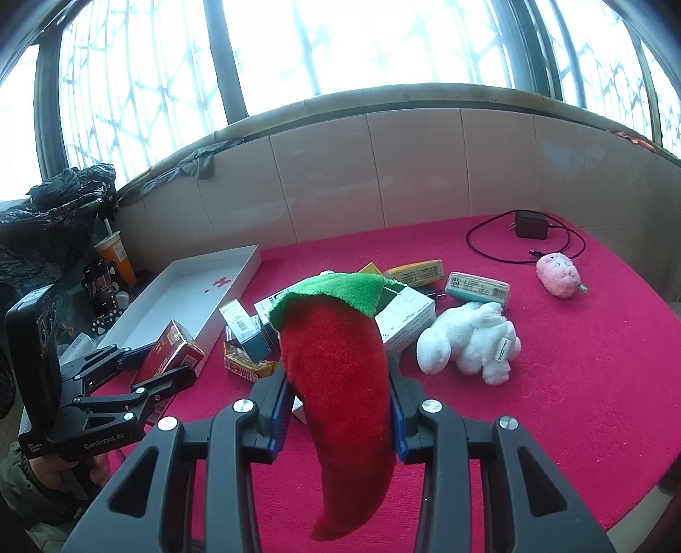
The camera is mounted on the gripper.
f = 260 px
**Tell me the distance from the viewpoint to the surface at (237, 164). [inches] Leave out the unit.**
19.3

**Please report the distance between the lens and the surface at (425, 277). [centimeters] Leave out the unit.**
32.2

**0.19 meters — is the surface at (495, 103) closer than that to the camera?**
No

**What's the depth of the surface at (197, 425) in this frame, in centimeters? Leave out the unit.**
7.1

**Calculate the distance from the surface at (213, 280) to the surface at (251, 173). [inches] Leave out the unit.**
9.6

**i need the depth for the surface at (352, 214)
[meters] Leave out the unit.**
0.544

